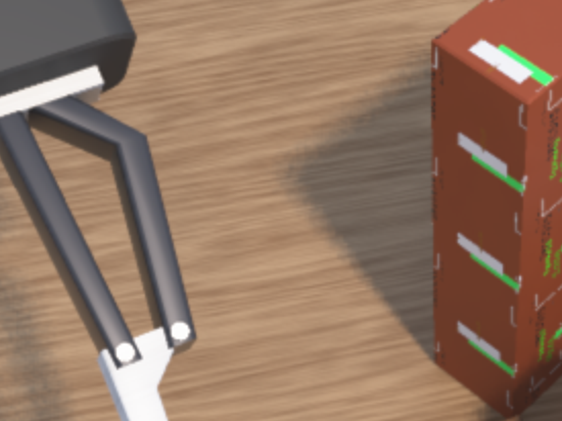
Measured from the camera, is the point at (x=101, y=162) farther than the box at pixel (x=558, y=152)?
[A] No
[B] Yes

[B] Yes

What distance separates the point at (x=1, y=325) from the camera?
[A] 27.6 inches
[B] 15.2 inches
[C] 8.3 inches

[A] 27.6 inches

Measure the straight-line distance from the point at (x=180, y=334) to the box at pixel (x=558, y=152).
[A] 3.0 inches
[B] 6.0 inches

[B] 6.0 inches

Can you measure the point at (x=436, y=397) to the point at (x=72, y=166)?
[A] 11.6 inches
[B] 7.4 inches

[B] 7.4 inches

What's the depth of the point at (x=180, y=334) in this frame?
[A] 12.1 inches
[B] 18.2 inches

[B] 18.2 inches

What's the depth of the point at (x=436, y=397) in this frame?
[A] 8.8 inches
[B] 5.1 inches
[C] 15.2 inches
[D] 26.2 inches

[D] 26.2 inches

How far from the camera would you say the point at (x=511, y=401) is?
[A] 25.4 inches
[B] 13.0 inches

[A] 25.4 inches

the depth at the point at (x=72, y=166)?
[A] 46.3 inches
[B] 72.4 inches
[C] 29.6 inches
[D] 18.9 inches

[C] 29.6 inches

